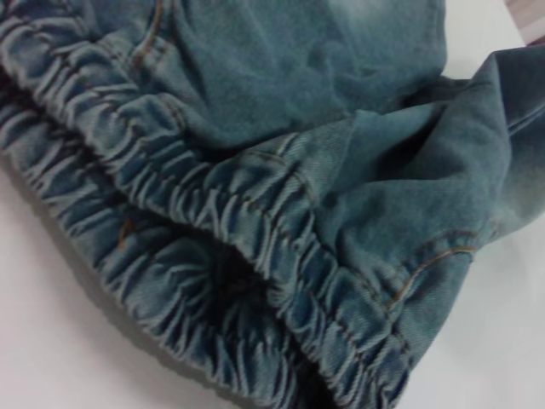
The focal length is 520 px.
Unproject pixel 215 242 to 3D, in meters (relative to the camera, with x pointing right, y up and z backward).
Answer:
(-0.019, -0.013, -0.189)

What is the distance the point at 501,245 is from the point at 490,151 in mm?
158

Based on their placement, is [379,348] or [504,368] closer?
[379,348]

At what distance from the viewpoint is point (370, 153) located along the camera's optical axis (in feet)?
0.926

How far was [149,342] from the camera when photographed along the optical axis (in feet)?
0.573

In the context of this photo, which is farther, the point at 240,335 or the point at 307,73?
the point at 307,73

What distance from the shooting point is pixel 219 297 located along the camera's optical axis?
18.9 centimetres

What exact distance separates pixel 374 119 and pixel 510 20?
559 mm

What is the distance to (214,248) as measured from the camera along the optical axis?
190mm

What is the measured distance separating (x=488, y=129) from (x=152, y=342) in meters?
0.239

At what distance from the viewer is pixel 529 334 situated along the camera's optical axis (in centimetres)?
40.3

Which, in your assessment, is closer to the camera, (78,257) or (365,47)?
(78,257)

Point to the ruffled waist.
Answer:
(214, 221)

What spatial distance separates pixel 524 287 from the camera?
43.2 cm

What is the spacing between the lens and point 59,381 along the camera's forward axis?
15.1cm

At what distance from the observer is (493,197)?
0.914 ft

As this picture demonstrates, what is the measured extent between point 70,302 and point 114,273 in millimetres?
16

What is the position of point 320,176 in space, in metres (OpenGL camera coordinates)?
(0.023, 0.012, -0.215)
